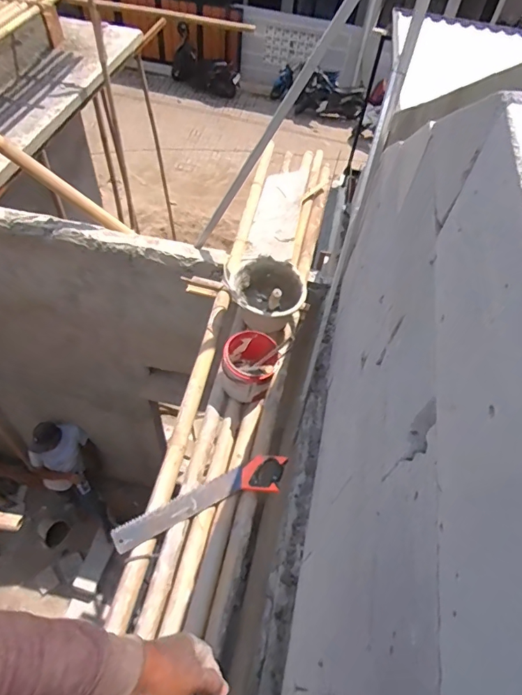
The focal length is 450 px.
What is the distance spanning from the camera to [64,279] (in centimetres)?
204.6

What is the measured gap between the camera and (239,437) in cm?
148.2

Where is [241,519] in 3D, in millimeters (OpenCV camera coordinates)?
(-57, 510, 1329)

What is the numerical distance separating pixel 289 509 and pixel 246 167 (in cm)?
120.8

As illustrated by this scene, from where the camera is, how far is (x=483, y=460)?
13.73 inches

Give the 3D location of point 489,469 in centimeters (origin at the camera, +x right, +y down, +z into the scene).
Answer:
(17.1, 9.2, 33.5)

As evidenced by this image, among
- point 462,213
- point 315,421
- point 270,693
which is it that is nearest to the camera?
point 462,213

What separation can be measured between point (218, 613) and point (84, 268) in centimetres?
151.8

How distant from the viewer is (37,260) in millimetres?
1906

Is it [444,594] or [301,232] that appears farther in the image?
[301,232]

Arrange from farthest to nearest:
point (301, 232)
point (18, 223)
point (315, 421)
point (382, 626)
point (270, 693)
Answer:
point (301, 232) → point (18, 223) → point (315, 421) → point (270, 693) → point (382, 626)

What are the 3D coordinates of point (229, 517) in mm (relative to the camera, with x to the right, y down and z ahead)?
(-95, 505, 1331)

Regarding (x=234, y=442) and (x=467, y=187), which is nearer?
(x=467, y=187)

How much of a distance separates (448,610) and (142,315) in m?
2.254

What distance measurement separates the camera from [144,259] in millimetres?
2045

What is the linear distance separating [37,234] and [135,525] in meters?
1.225

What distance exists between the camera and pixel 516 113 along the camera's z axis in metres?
0.469

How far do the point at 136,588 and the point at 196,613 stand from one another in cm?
17.7

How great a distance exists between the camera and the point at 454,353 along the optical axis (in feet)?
1.531

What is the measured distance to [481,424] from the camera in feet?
1.196

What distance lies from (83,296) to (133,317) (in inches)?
12.08

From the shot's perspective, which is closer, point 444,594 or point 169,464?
point 444,594

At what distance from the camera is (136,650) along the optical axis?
17.75 inches
